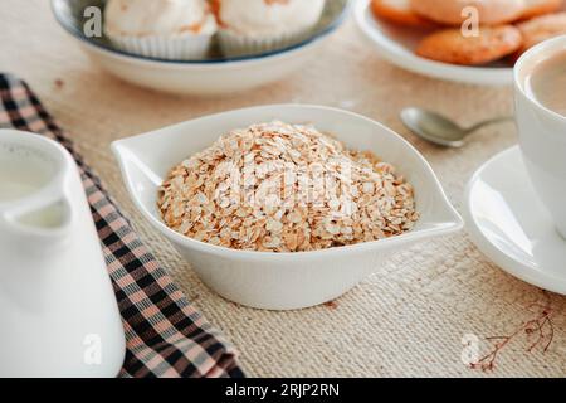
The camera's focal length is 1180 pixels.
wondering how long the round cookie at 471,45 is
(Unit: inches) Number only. 2.6
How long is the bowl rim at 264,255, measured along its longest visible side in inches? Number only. 6.4
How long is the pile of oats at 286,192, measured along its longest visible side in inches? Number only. 5.0
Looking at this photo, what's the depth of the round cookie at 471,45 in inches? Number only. 29.2
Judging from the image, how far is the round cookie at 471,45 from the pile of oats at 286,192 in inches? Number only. 8.5
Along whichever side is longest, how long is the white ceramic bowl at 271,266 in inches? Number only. 6.6
